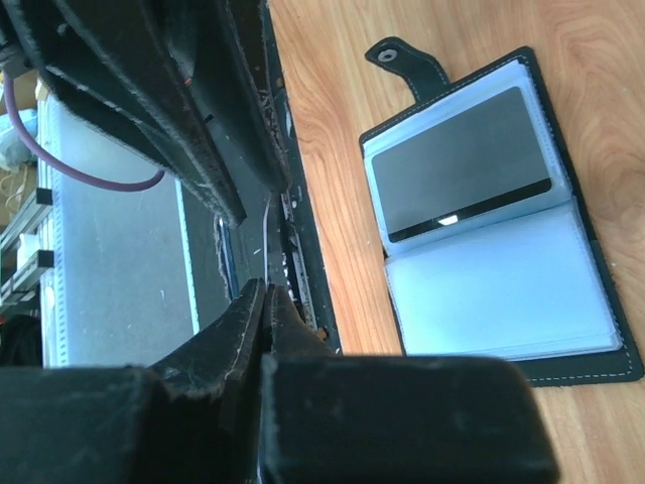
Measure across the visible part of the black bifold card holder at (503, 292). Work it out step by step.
True span ≈ 17.4 cm
Edge pixels: (416, 50), (532, 384)
Span in the image = √((532 - 416)² + (384 - 50)²) = 354 px
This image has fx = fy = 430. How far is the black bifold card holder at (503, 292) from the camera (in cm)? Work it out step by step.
Depth = focal length × true span / span in the image = 430 × 17.4 / 354 = 21.1 cm
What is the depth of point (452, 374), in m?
0.033
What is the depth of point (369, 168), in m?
0.260
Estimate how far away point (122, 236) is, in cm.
52.0
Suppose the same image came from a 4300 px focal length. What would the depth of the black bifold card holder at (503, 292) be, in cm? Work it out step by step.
Depth = focal length × true span / span in the image = 4300 × 17.4 / 354 = 211.4 cm
